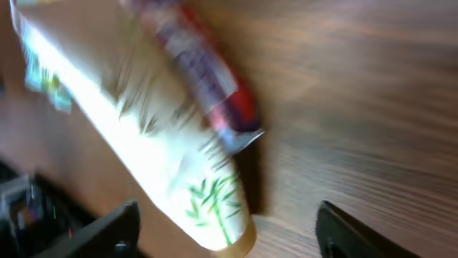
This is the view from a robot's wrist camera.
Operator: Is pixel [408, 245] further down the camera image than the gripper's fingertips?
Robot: Yes.
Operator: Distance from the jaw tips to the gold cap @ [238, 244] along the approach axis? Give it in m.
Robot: 0.054 m.
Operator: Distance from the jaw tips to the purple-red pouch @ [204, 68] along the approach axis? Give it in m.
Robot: 0.071 m.
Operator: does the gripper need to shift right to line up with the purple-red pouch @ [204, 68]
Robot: No.
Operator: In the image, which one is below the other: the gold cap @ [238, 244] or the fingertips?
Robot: The gold cap @ [238, 244].
